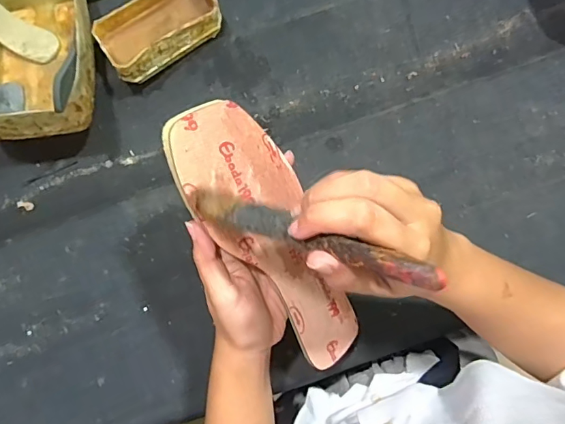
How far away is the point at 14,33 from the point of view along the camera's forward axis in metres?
0.52

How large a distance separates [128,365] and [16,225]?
0.649ft

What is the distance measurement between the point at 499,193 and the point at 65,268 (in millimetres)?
437

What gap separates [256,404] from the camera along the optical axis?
0.36 metres

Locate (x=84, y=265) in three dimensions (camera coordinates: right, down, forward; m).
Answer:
(-0.195, 0.053, 0.473)

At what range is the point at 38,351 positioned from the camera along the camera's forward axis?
0.46 metres

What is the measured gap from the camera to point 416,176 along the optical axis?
483 millimetres

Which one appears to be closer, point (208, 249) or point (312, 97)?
point (208, 249)

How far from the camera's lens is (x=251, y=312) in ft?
1.07

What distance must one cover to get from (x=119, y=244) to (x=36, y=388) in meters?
0.15

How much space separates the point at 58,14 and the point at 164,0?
124 millimetres

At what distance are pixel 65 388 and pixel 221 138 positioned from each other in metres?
0.30

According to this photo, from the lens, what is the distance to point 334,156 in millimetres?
493

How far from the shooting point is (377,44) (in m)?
0.55

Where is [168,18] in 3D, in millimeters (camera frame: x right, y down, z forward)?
(-125, -212, 526)

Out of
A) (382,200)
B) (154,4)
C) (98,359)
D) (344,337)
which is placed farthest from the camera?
(154,4)

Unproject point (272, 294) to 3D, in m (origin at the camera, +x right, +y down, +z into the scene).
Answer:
(-0.007, 0.063, 0.365)

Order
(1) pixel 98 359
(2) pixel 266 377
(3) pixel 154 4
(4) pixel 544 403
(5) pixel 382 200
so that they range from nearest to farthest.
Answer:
1. (5) pixel 382 200
2. (4) pixel 544 403
3. (2) pixel 266 377
4. (1) pixel 98 359
5. (3) pixel 154 4

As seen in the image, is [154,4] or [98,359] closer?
[98,359]

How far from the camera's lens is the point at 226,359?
34.1 cm

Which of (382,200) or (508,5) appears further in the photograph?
(508,5)

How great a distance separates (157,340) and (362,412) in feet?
0.68

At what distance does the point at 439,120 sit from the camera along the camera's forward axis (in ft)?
1.63
